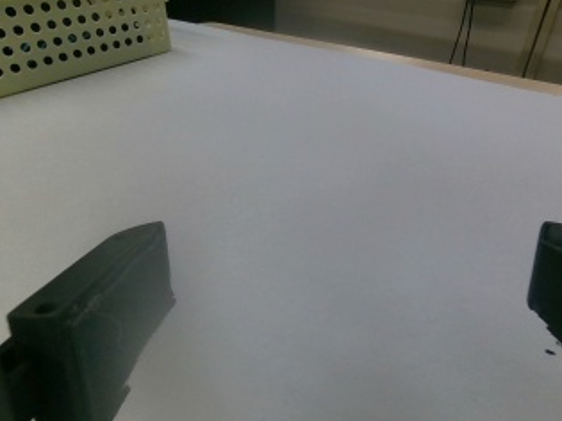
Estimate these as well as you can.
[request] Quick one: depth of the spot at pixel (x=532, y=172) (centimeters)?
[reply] Somewhere near 24.7 centimeters.
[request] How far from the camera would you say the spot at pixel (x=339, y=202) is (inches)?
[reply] Looks like 9.1 inches.
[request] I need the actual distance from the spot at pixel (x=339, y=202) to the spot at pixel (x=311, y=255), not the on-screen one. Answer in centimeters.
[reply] Somewhere around 4.8 centimeters.
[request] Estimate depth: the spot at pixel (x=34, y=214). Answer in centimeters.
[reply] About 23.8 centimeters.
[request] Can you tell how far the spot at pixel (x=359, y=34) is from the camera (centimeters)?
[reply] Estimated at 150.8 centimeters.
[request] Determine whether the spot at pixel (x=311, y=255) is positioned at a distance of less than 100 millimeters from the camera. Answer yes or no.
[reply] no
